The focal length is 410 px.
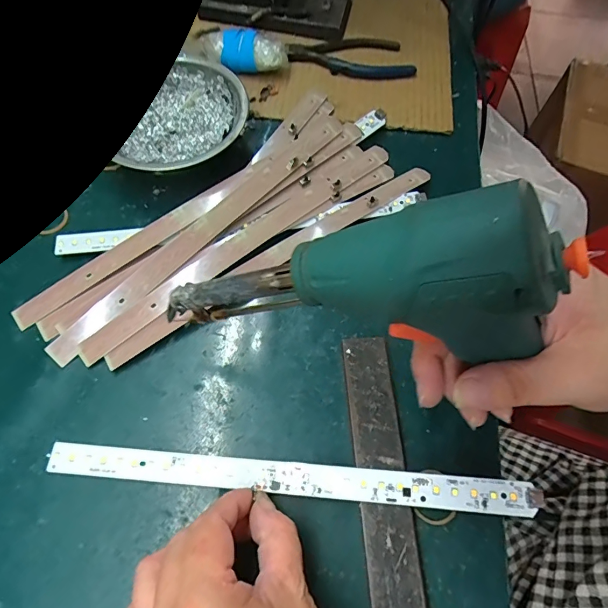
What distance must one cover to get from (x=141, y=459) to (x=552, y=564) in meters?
0.258

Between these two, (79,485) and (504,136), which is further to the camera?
(504,136)

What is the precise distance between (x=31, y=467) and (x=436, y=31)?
509mm

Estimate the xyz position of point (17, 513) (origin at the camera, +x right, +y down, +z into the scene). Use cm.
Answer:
(-17.0, 12.4, 24.5)

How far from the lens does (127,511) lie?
247 millimetres

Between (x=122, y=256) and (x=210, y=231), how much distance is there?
0.228 ft

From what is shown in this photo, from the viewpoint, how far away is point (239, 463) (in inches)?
9.90

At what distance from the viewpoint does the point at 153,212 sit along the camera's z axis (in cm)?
33.5

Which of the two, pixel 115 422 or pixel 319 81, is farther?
pixel 319 81

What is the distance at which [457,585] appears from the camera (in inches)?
9.15

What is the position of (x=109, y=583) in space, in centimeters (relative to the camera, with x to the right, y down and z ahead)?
(-11.0, 15.7, 23.3)

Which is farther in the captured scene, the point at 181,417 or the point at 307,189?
the point at 307,189

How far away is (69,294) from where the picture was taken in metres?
0.299

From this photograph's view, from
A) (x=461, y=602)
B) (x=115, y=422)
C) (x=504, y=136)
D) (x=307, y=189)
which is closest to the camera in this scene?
(x=461, y=602)

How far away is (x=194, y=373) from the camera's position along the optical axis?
281mm

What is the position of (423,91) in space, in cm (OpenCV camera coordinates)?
(11.1, -19.7, 38.2)

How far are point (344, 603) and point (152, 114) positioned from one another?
1.274 ft

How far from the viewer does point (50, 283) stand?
30.6 cm

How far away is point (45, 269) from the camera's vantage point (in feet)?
1.015

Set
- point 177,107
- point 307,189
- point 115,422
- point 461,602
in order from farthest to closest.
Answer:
point 177,107 → point 307,189 → point 115,422 → point 461,602

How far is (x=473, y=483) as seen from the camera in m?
0.230

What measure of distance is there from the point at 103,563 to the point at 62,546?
0.085ft

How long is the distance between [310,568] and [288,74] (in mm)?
400
